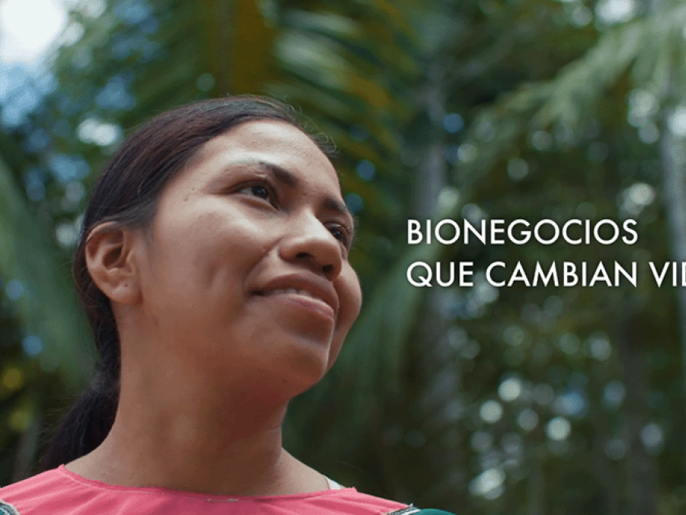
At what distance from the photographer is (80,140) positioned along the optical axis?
419cm

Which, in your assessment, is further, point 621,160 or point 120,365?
point 621,160

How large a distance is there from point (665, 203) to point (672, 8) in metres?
1.88

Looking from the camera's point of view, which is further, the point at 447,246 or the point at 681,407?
the point at 681,407

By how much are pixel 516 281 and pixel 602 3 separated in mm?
1605

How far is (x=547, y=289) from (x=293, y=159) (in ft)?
15.1

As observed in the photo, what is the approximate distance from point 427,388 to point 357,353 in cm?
33

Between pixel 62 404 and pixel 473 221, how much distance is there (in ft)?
6.67

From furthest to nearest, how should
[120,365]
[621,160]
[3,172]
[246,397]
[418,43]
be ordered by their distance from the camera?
1. [621,160]
2. [418,43]
3. [3,172]
4. [120,365]
5. [246,397]

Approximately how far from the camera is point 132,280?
4.26 ft

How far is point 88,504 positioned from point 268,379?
31 cm

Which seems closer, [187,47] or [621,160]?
[187,47]

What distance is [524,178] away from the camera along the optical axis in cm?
562

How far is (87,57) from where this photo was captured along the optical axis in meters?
3.93

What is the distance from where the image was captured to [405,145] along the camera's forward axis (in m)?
4.88

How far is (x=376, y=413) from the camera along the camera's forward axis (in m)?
3.90

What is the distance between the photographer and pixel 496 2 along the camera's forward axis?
19.6ft

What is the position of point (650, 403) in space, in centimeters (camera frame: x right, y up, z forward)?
(233, -111, 732)

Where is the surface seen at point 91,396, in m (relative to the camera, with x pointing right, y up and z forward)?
(-0.41, -0.22, 1.53)

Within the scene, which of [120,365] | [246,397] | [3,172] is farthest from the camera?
[3,172]

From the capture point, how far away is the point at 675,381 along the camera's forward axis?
736 cm

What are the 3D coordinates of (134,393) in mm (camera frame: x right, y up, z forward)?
(-288, -188, 1311)

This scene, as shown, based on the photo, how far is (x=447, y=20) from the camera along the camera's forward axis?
459 centimetres
